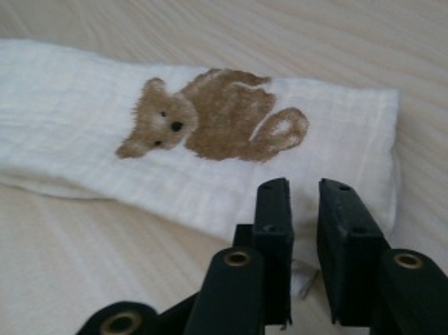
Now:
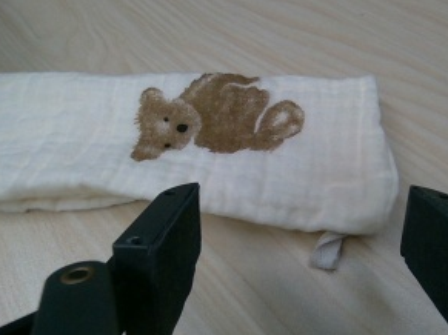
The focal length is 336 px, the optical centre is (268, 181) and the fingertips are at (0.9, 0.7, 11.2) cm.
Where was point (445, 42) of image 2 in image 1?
out of view
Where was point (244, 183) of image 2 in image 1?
[221, 195]
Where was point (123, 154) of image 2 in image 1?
[110, 148]
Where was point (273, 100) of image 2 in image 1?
[278, 106]
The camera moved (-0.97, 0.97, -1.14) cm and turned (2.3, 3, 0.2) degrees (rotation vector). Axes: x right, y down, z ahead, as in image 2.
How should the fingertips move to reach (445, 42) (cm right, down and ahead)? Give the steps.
Match in image 1: out of view, so can't triangulate
Estimated depth ≈ 19.1 cm
Right of the camera ≈ 10.2 cm
Down from the camera ≈ -8.0 cm
From the fingertips = (right, down, depth) - fingertips = (10.2, -8.0, 19.1) - (0.9, 0.7, 11.2) = (9.3, -8.7, 7.9) cm
Between the fingers? no
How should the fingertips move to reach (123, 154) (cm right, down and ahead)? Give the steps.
Match in image 1: (110, 148)
Lens distortion: small
With the camera's turn undone = (110, 148) rotated by (-2.3, -3, -0.2) degrees = (88, 161)
Disparity in x = 88 - 123 = -35 px
Pixels from centre = 88 - 268 = -180 px
Depth = (focal length × move right - pixels from centre × move ahead) / disparity = (336 × (-0.97) - (-180) × (-1.14)) / (-35) = (-325.92 - 205.2) / (-35) = -531.12 / (-35) = 15.2 cm
Right of the camera = (x - centre x) × depth / focal length = (123 - 268) × 15.2 / 336 = -6.6 cm
Down from the camera = (y - centre y) × depth / focal length = (154 - 181) × 15.2 / 336 = -1.2 cm
From the fingertips = (right, down, depth) - fingertips = (-6.6, -1.2, 15.2) - (0.9, 0.7, 11.2) = (-7.5, -1.9, 4.0) cm
Between the fingers? no
